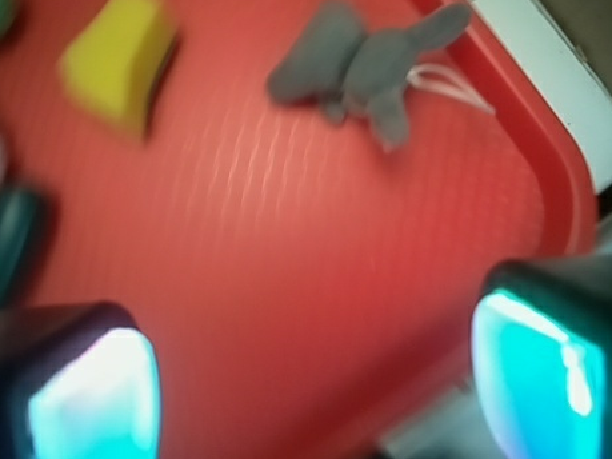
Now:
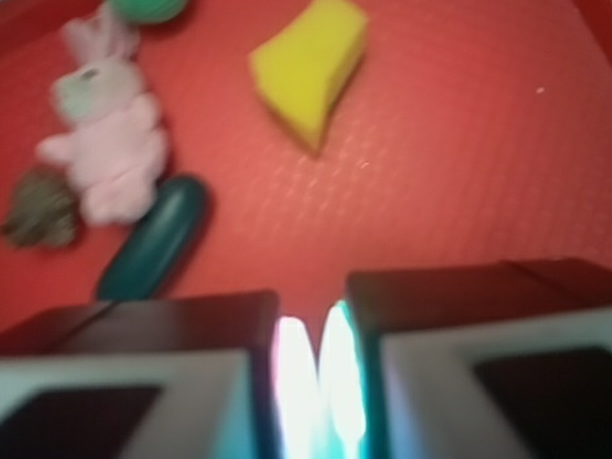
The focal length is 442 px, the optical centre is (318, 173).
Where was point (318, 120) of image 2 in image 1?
[124, 109]
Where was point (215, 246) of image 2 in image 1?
[63, 240]
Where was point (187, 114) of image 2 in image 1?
[26, 120]
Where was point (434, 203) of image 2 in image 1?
[260, 170]
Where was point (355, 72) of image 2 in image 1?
[174, 57]
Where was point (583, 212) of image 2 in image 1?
[405, 158]
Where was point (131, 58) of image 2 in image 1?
out of view
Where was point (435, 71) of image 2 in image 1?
[249, 45]
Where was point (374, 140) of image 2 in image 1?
[198, 119]
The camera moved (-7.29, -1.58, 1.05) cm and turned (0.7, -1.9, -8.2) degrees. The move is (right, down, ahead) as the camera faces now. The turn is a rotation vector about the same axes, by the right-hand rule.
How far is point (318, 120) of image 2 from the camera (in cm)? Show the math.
Same point in image 1: (124, 109)
Lens distortion: small
With the camera's turn undone = (124, 109) rotated by (-0.7, 1.9, 8.2) degrees = (152, 90)
Disparity in x = 152 - 318 = -166 px
Pixels from centre = 152 - 318 = -166 px
Depth = (focal length * move right - pixels from centre * move ahead) / disparity = (442 * (-7.29) - (-166) * 1.05) / (-166) = (-3222.18 - (-174.3)) / (-166) = -3047.88 / (-166) = 18.4 cm
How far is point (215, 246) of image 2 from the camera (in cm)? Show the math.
Same point in image 1: (63, 240)
Lens distortion: too large to triangulate
Estimated depth ≈ 20.2 cm
